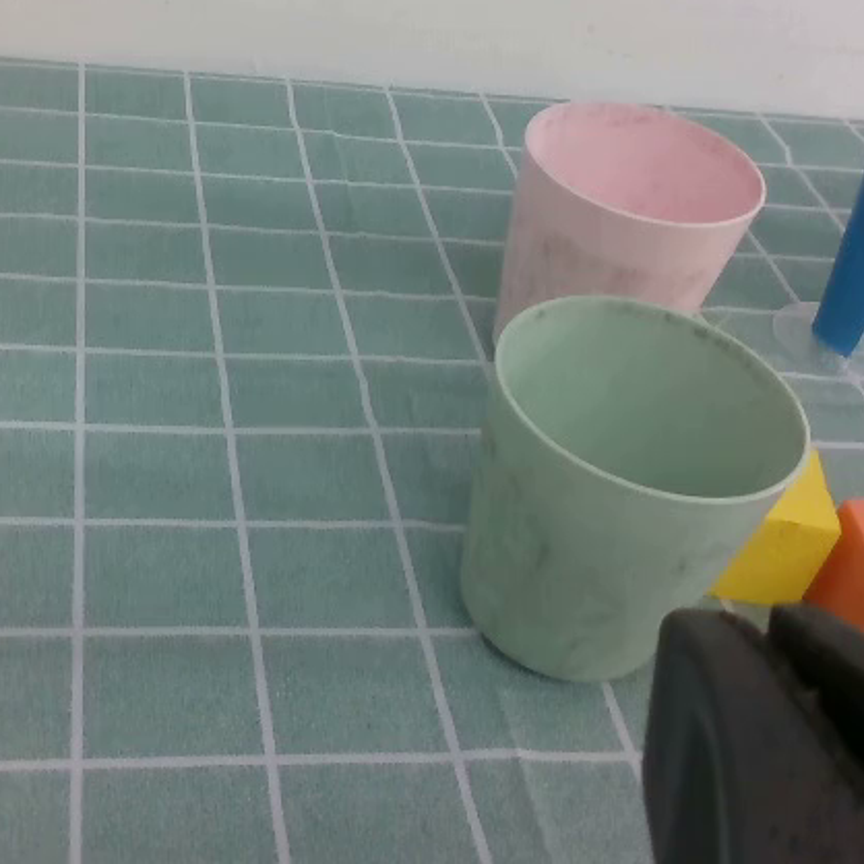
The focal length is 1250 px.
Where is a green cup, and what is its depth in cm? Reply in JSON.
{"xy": [623, 492], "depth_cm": 30.0}
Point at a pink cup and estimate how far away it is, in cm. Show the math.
Position in the image: (627, 226)
Edges: (510, 221), (735, 250)
Span in the image = sqrt((735 - 510)**2 + (250 - 221)**2) = 227 px
Actual span ~ 7.5 cm
Distance = focal length * actual span / span in the image = 1250 * 7.5 / 227 = 41.3 cm
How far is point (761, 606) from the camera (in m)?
0.392
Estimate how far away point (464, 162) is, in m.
0.599
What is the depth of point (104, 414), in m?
0.420
